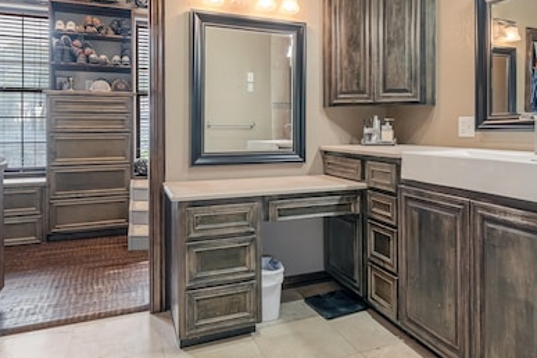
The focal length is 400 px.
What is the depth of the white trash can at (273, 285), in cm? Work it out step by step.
Opposite edges: (272, 256), (271, 321)
Actual size: about 39.4 cm
Size in the image = sqrt((272 - 271)^2 + (321 - 256)^2) = 65 px
Depth = focal length * actual size / size in the image = 400 * 39.4 / 65 = 242.5 cm
